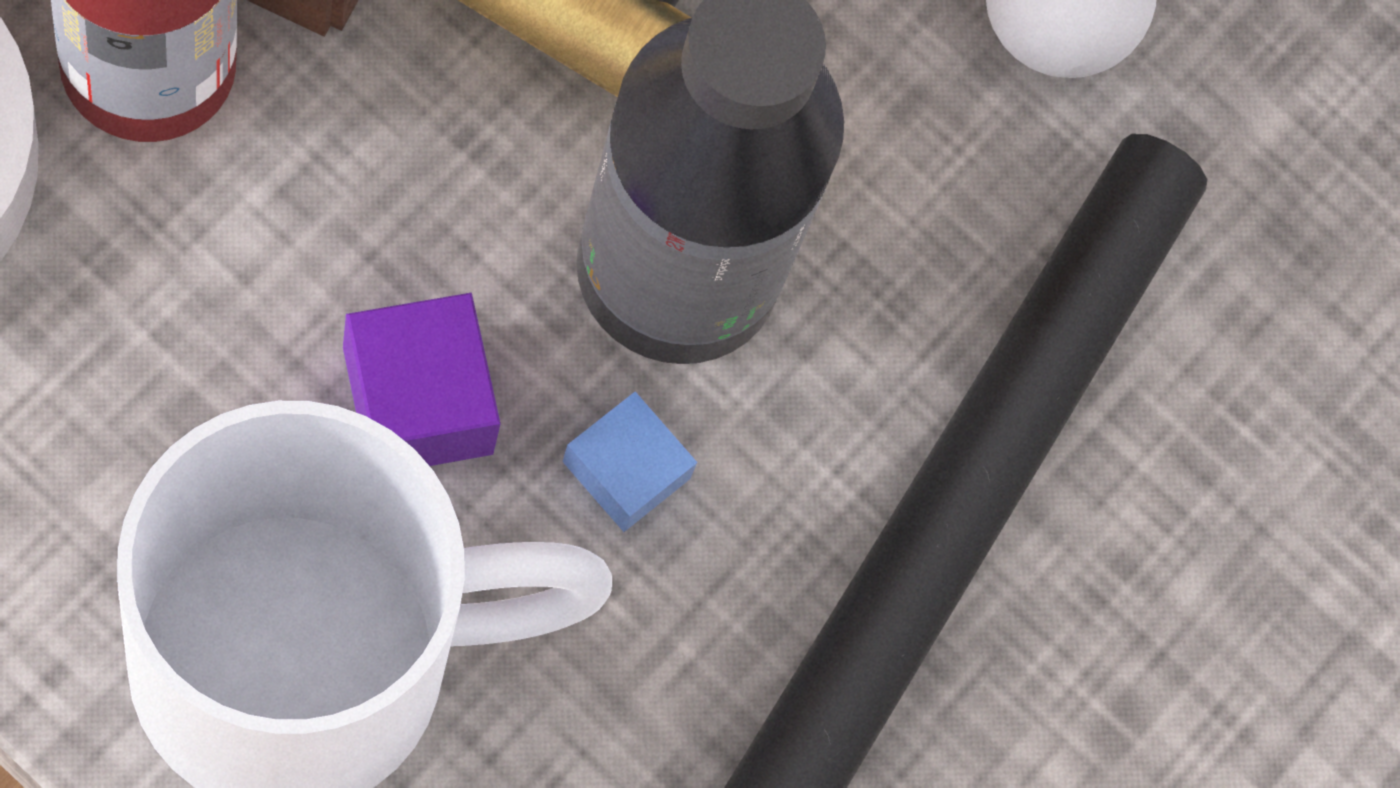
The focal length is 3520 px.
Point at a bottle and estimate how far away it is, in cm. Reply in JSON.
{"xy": [710, 178], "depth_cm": 78.2}
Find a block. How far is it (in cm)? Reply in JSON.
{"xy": [629, 461], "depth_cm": 85.8}
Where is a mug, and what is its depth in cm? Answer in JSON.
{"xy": [312, 598], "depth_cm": 84.8}
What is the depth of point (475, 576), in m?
0.781
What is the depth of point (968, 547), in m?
0.853
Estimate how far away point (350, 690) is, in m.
0.842
